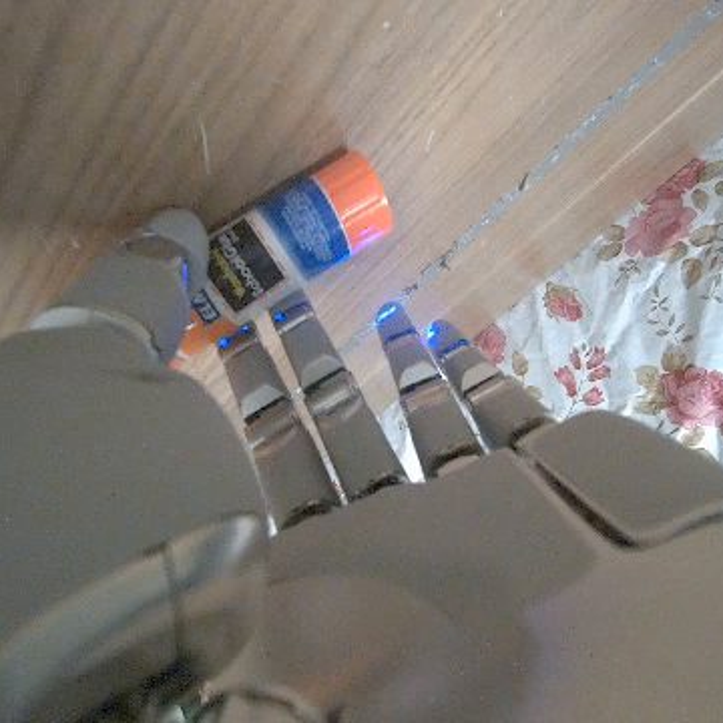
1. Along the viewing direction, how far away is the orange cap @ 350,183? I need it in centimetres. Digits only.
13.2
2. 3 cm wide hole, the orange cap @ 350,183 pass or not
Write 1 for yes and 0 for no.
1
